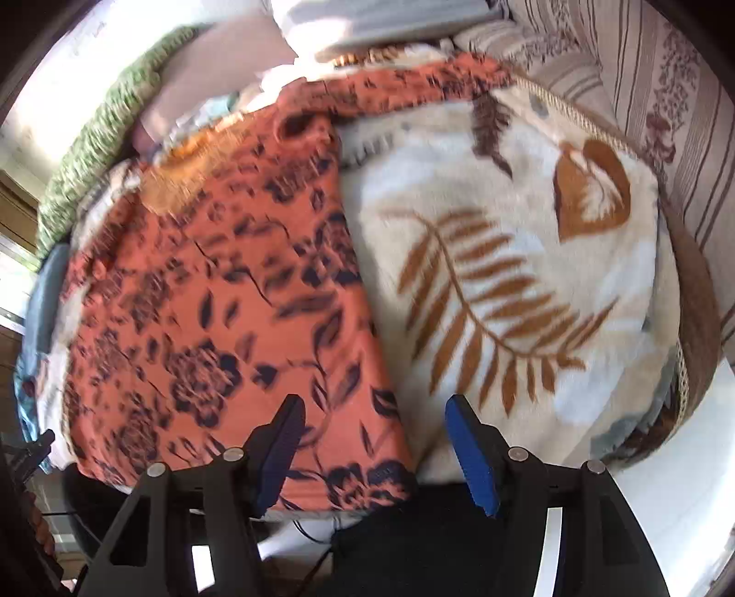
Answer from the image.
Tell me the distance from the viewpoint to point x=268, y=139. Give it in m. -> 0.290 meters
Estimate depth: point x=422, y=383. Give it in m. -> 0.172 meters
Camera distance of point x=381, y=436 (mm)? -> 148 millimeters
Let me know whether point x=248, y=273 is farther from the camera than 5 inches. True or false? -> true
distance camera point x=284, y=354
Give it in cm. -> 17.8 centimeters
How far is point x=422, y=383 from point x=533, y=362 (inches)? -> 3.0 inches
